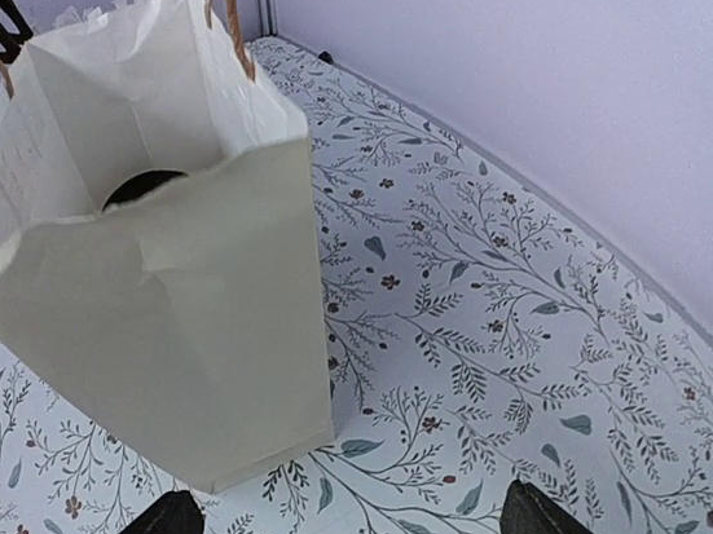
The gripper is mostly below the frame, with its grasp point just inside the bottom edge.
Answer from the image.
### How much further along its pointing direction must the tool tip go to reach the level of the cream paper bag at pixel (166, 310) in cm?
around 6.1 centimetres

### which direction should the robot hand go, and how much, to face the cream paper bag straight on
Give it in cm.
6.0 centimetres left / 2.2 centimetres up

